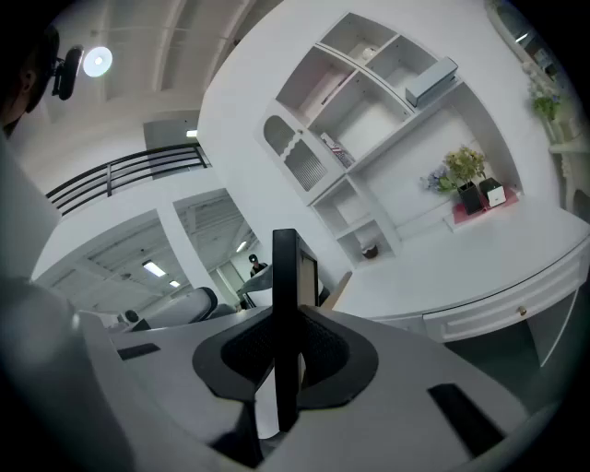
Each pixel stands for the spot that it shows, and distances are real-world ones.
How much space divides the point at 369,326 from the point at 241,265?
735.8cm

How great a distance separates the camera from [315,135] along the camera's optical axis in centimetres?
65.6

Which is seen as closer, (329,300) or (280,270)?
(280,270)

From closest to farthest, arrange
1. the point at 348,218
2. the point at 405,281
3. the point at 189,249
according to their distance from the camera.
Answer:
the point at 405,281
the point at 348,218
the point at 189,249

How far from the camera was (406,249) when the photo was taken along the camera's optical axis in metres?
0.64

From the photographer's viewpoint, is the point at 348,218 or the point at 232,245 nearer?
the point at 348,218

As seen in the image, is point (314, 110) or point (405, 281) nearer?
point (405, 281)

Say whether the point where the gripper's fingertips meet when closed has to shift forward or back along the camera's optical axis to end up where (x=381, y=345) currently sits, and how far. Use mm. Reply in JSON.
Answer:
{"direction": "back", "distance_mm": 59}

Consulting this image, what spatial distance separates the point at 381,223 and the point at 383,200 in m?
0.25

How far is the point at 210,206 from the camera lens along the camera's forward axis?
2.34 meters

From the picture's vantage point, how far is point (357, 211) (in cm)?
91.2

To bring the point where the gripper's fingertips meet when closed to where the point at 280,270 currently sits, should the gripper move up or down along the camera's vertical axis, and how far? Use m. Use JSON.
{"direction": "up", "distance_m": 0.028}

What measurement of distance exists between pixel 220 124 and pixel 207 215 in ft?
5.60

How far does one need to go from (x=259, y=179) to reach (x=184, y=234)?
105.6 centimetres

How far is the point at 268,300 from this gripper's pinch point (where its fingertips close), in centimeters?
94.9

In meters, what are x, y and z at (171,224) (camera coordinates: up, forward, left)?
(0.126, 1.286, 1.405)

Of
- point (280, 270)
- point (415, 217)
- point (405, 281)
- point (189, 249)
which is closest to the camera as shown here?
point (280, 270)

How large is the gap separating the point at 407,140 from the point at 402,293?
78.7 cm

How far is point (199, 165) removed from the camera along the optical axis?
1.97 meters

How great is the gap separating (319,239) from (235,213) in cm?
268.3

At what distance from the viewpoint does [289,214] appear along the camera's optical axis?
4.433 feet

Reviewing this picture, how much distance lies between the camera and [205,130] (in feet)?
5.71

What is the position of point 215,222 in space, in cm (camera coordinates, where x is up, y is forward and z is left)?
(29.5, 293.1, 182.4)

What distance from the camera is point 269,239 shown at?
67.78 inches

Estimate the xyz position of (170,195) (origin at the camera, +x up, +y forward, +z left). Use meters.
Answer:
(0.498, 1.370, 1.568)

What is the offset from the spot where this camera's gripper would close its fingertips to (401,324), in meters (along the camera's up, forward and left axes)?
(-0.217, 0.210, -0.328)

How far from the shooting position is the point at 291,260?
0.323 feet
